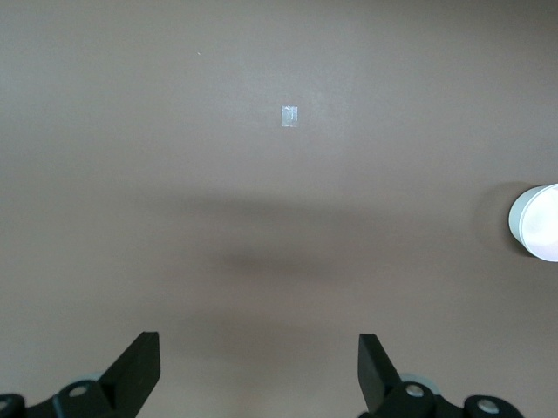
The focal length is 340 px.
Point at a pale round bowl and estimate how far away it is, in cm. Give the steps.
Pixel: (536, 224)
Edge pixels: (533, 187), (533, 255)
Apparent span = 255 - 187 = 68 px
Actual span ≈ 10.6 cm
Depth = focal length · actual span / apparent span = 340 · 10.6 / 68 = 53.0 cm
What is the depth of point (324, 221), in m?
0.549
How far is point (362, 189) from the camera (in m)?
0.537
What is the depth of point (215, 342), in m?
0.598
